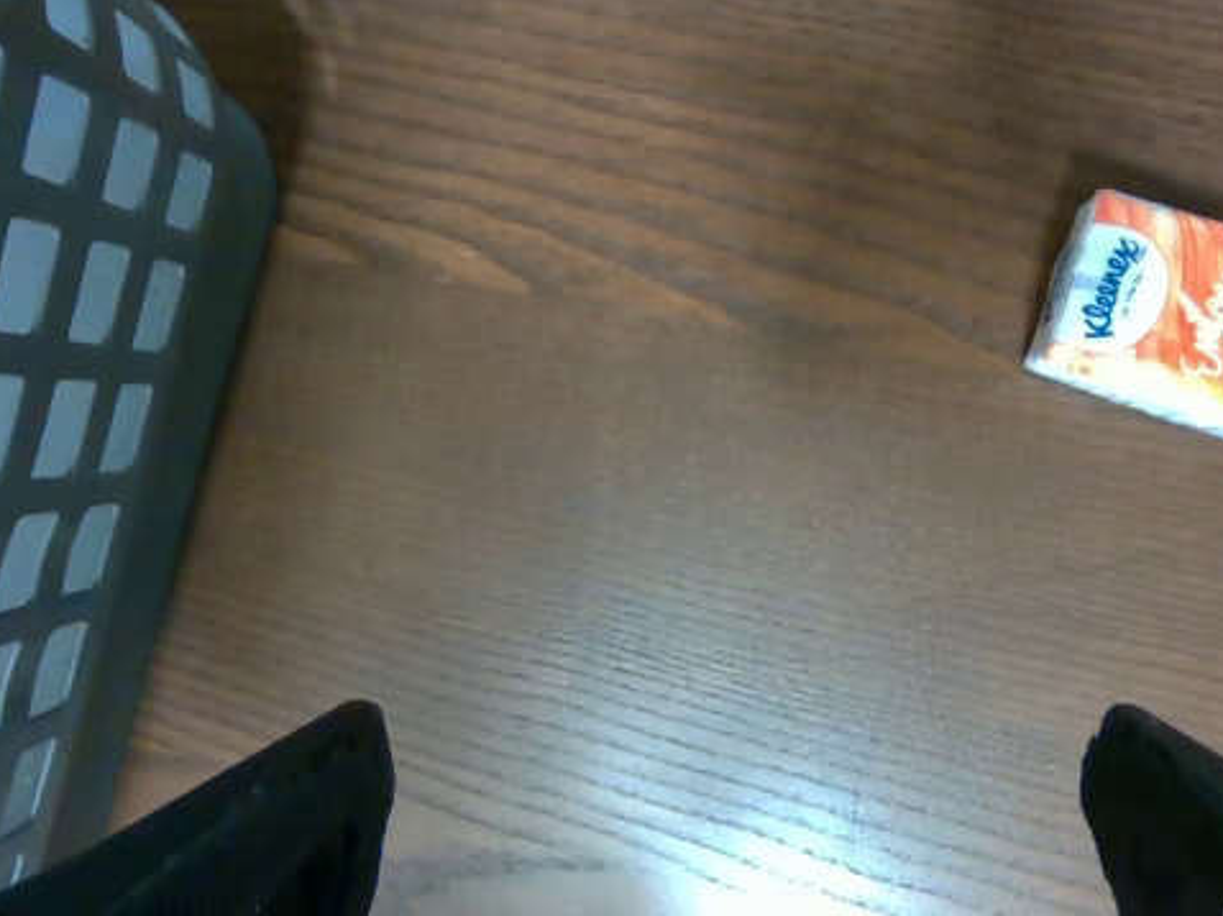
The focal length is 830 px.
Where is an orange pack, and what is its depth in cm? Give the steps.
Pixel: (1191, 318)
Endpoints: (1162, 414), (1222, 224)
Apparent size = sqrt((1222 - 1162)^2 + (414 - 224)^2) = 199 px
Actual size ≈ 5.5 cm
Depth = focal length * actual size / apparent size = 830 * 5.5 / 199 = 22.9 cm
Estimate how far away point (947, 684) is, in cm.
26.6
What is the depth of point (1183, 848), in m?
0.076
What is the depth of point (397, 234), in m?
0.285
